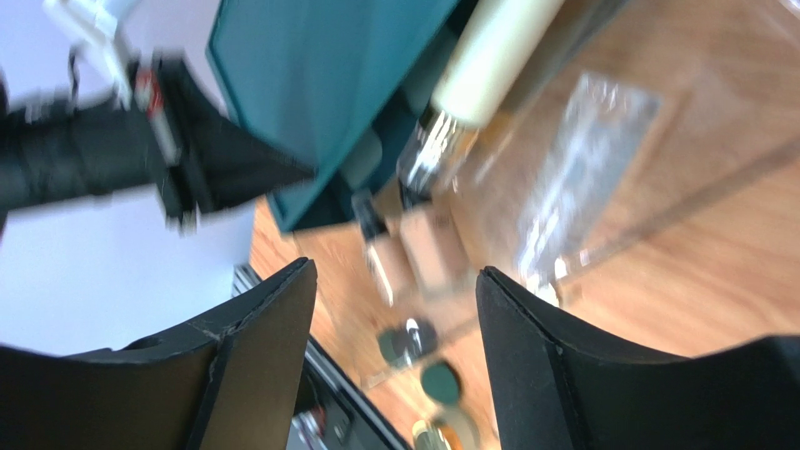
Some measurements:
(1) If the beige bottle at pixel (384,254) and the cream bottle at pixel (509,22) were accidentally swapped, on which side of the beige bottle at pixel (384,254) would the cream bottle at pixel (509,22) then be, right or left?
Solution: left
(2) If you listed the objects in the order a Hebrew reader scans a line, which comes last, the beige bottle at pixel (384,254) or the cream bottle at pixel (509,22)?
Solution: the beige bottle
(3) A curtain is lowered over the photo from its top edge. Which of the cream bottle at pixel (509,22) or the beige bottle at pixel (384,254) gets covered first?
Solution: the cream bottle
